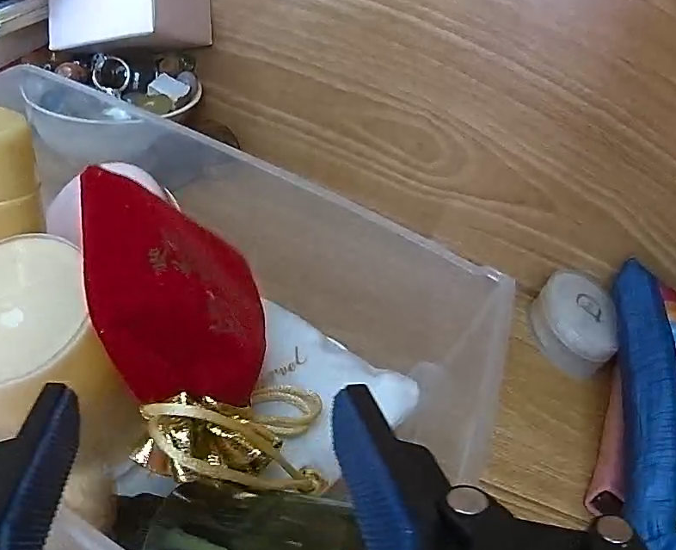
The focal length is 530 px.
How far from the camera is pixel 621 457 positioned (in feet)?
0.76

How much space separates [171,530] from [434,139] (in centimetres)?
26.2

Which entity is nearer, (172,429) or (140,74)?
(172,429)

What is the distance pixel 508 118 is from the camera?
0.29 meters

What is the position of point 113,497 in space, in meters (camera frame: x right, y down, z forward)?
(-0.064, 0.068, 0.139)

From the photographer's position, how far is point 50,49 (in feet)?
0.81

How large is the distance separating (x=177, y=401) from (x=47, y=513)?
5.2 cm

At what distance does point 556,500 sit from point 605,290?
5.94 inches

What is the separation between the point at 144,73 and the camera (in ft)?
0.88

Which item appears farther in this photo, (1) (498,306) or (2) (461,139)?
(2) (461,139)

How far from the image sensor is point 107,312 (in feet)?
0.40

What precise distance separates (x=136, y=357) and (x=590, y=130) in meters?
0.28

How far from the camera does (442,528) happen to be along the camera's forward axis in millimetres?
77

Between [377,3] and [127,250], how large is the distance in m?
0.22

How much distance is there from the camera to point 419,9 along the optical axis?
26.9 cm

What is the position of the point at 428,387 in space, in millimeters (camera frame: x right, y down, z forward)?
(42, 49, 232)

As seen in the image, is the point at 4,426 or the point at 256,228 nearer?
the point at 4,426

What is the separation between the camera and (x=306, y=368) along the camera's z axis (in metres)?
0.19

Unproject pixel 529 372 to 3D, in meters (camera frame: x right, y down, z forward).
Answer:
(0.113, 0.055, 0.292)

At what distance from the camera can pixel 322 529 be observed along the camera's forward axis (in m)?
0.11

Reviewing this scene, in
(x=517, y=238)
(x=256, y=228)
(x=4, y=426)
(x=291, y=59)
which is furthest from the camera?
(x=517, y=238)

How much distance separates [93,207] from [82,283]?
0.068 feet

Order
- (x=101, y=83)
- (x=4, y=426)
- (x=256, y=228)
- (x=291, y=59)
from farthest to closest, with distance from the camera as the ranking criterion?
(x=291, y=59) → (x=101, y=83) → (x=256, y=228) → (x=4, y=426)
